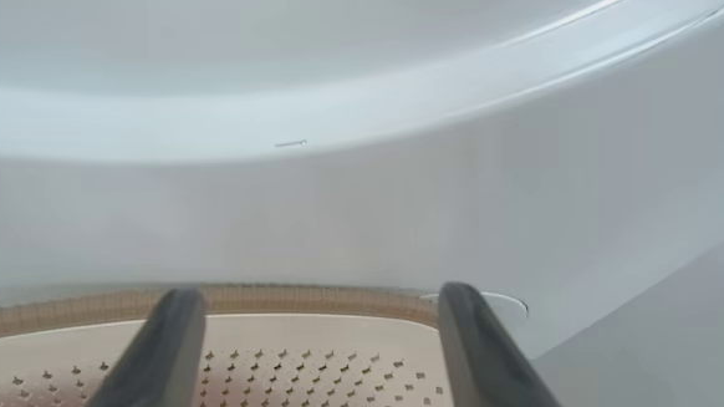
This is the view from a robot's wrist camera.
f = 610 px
depth from camera for the spot at pixel (556, 103)
In centimetres, please. Roughly is fine. Digits only.
Answer:
22
So how far away from us is the spot at pixel (612, 31) in this picture? In centimetres, please. Roughly is fine. Digits only.
Answer:
20
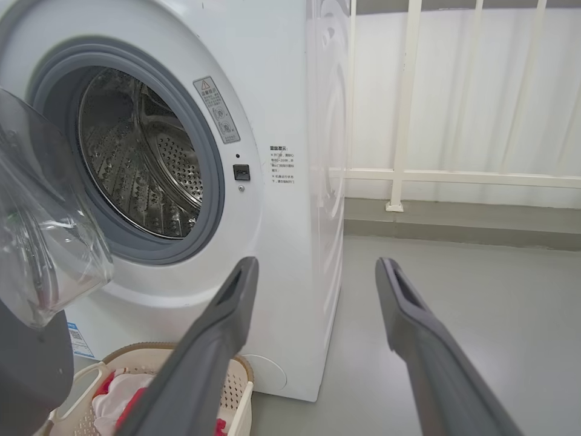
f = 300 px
depth from camera for the white railing @ (405, 120)
In centimetres, please. Roughly is fine. Digits only.
Answer:
115
So how far away from us is the machine @ (283, 91) in this picture? In centimetres, please. Roughly is fine. Digits only.
Answer:
34
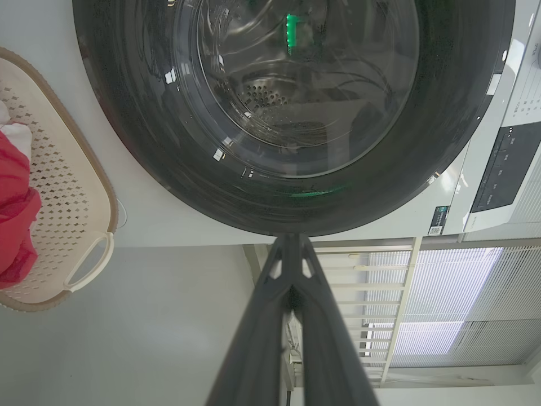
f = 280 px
depth from camera for the door @ (438, 113)
In centimetres, please. Roughly is fine. Digits only.
Answer:
33
So how far away from us is the spot at pixel (70, 92) in this picture? In centimetres, please. Roughly is fine. Digits only.
Answer:
40
